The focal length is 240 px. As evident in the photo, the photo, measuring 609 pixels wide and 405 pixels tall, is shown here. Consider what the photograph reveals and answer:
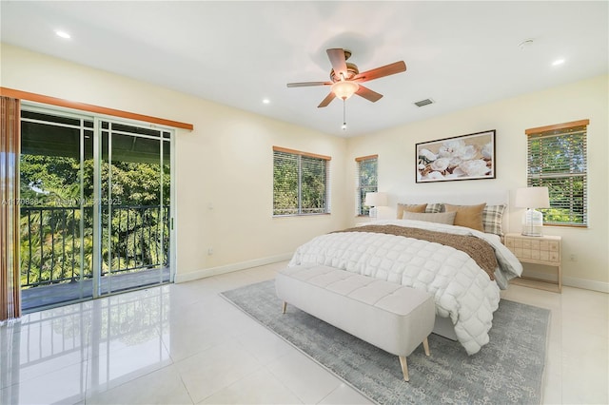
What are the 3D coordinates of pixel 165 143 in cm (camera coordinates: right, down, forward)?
(-199, -85, 346)

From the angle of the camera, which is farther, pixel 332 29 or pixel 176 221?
pixel 176 221

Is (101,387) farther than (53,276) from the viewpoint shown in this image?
No

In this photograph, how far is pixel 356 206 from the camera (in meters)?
5.78

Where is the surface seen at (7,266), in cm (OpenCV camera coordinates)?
(-284, 61, 232)

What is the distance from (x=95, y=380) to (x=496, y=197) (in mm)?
5000

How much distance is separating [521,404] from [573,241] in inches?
120

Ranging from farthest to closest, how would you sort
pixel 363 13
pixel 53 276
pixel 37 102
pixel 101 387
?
pixel 53 276 > pixel 37 102 > pixel 363 13 > pixel 101 387

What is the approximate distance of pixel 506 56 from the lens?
8.46 ft

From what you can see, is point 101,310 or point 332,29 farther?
point 101,310

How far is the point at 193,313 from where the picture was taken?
2539 mm

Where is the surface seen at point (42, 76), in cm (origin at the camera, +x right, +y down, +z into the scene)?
(-277, -133, 257)

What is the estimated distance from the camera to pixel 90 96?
9.30 feet

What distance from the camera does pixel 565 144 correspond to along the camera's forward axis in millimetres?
3291

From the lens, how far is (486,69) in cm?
284

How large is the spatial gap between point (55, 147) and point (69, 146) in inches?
4.7

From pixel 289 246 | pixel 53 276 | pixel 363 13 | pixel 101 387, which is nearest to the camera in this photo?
pixel 101 387

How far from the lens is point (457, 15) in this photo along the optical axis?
2018 millimetres

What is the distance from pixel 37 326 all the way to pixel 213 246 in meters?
1.93

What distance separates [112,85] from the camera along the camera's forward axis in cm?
297

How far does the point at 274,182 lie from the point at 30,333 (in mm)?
3482

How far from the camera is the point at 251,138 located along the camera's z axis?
4.27 meters

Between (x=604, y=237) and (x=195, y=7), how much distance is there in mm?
5156
